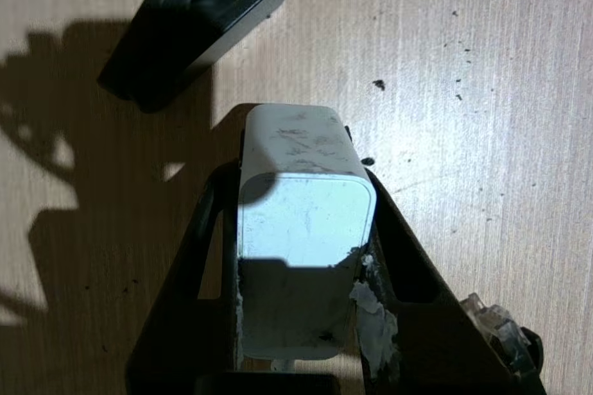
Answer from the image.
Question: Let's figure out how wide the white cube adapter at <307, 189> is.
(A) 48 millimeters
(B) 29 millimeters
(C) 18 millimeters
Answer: B

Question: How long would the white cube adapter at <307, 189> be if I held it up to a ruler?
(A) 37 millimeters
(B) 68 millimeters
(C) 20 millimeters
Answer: B

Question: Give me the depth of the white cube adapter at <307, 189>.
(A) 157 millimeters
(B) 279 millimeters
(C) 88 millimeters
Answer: C

